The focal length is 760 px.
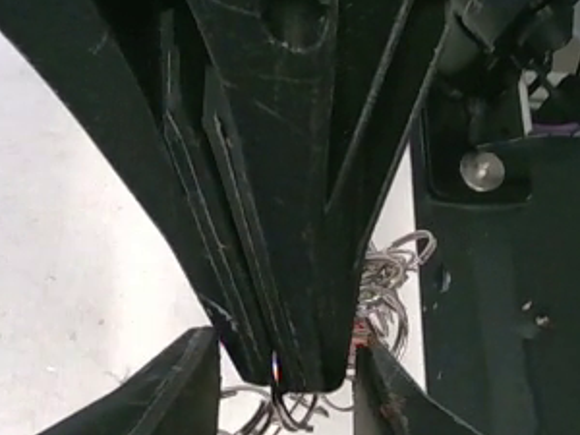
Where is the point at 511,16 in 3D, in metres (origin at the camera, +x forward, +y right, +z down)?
(0.408, 0.118, -0.107)

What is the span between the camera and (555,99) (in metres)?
0.53

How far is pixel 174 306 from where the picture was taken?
1.467ft

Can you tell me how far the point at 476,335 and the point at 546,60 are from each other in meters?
0.17

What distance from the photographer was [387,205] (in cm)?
48.7

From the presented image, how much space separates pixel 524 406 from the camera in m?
0.44

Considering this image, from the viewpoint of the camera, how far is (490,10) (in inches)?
16.35

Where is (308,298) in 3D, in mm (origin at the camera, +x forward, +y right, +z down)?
(120, 3, 13)

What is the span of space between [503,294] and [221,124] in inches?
15.55

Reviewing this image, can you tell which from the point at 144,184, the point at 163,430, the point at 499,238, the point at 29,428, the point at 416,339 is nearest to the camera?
the point at 163,430

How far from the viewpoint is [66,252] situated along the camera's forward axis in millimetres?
453

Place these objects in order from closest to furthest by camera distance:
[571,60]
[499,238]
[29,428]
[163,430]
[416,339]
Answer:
[163,430]
[29,428]
[416,339]
[499,238]
[571,60]

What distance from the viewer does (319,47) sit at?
0.295 ft

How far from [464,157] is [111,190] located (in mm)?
226

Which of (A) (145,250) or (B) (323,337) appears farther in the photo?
(A) (145,250)

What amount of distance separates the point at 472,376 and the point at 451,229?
0.10m

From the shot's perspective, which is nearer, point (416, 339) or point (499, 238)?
point (416, 339)

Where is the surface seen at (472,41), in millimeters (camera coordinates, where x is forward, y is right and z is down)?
(465, 111, -106)

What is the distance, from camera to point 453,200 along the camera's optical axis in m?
0.49

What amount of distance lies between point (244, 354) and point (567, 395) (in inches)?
14.49

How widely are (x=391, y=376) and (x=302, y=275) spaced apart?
0.02m

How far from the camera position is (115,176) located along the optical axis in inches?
18.70

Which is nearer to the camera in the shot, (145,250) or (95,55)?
(95,55)
